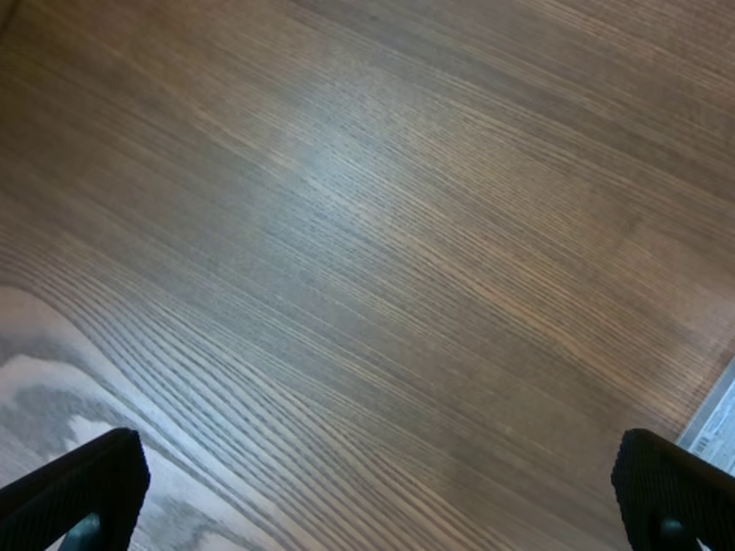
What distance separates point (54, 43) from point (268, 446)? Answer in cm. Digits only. 34.4
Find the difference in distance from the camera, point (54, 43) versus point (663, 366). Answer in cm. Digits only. 8.1
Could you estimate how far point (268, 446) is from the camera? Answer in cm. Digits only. 34.8
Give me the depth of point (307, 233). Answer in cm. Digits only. 34.7
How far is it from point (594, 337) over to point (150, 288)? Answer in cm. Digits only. 30.9
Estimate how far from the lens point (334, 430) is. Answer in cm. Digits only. 34.0
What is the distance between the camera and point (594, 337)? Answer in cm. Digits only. 31.2
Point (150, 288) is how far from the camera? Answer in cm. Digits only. 36.6
